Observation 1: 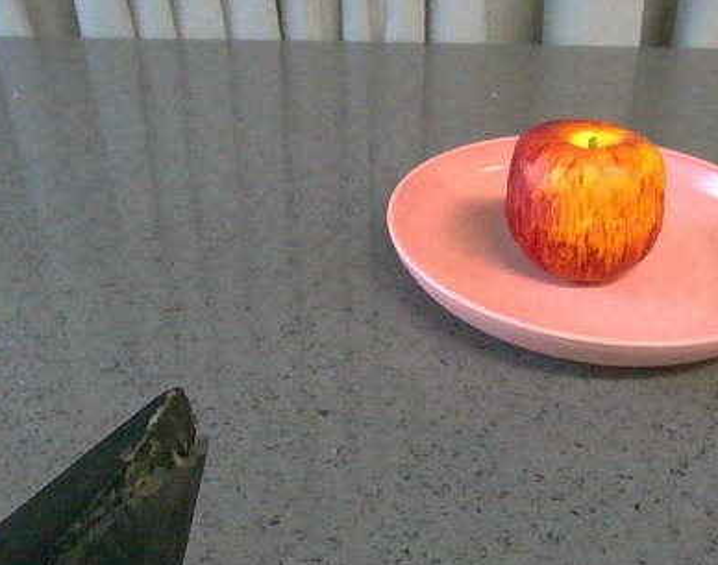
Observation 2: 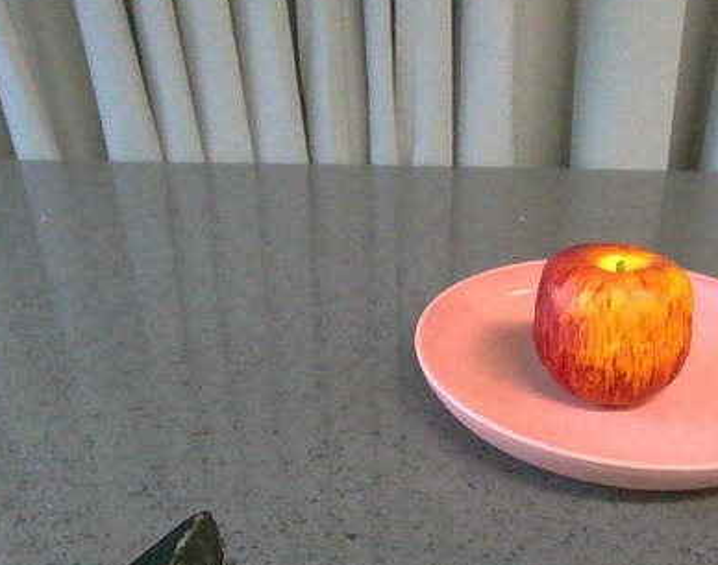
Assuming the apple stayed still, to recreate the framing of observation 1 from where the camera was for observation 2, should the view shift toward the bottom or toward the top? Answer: Toward the bottom
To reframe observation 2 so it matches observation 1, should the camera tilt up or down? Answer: Down
